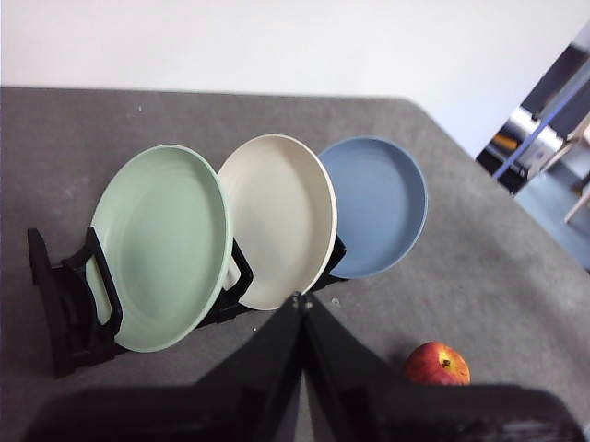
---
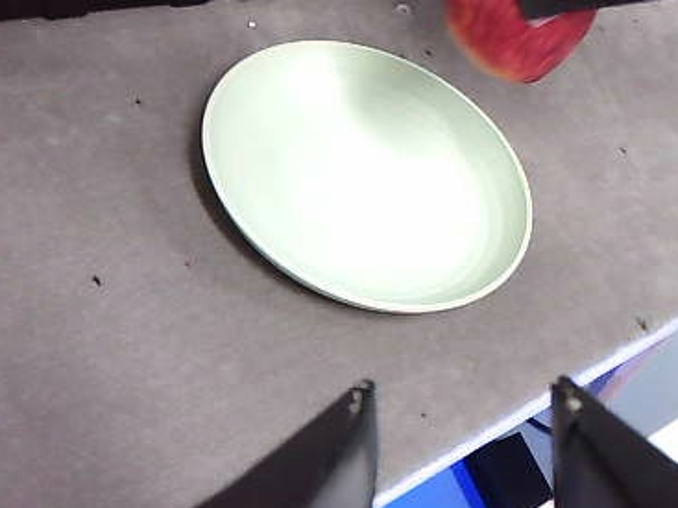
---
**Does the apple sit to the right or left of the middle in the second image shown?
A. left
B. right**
B

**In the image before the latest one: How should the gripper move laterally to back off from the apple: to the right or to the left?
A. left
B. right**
A

